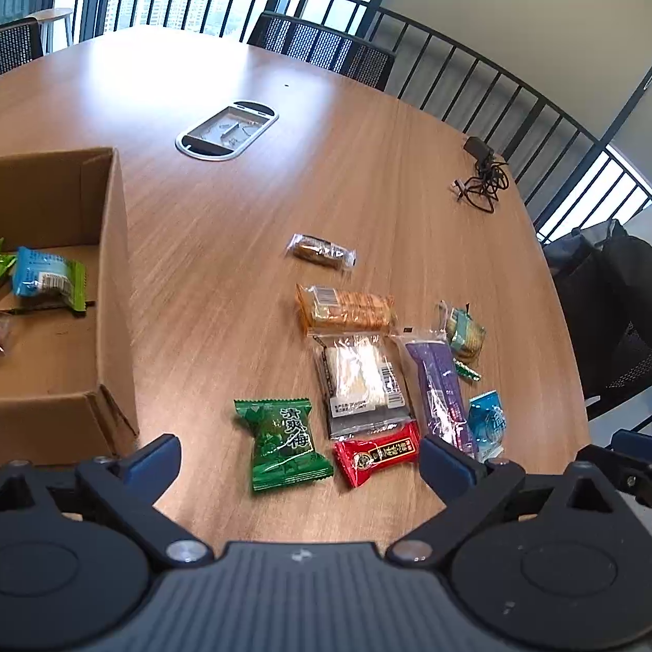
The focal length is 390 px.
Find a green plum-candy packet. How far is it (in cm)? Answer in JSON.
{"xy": [285, 457], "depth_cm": 23.7}
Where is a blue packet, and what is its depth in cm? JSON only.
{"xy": [40, 272], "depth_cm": 23.4}
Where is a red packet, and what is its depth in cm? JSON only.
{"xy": [360, 459], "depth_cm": 26.5}
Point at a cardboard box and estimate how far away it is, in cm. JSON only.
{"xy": [55, 401], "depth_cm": 13.6}
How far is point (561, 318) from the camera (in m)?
0.515
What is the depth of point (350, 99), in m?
0.748
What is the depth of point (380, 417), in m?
0.291
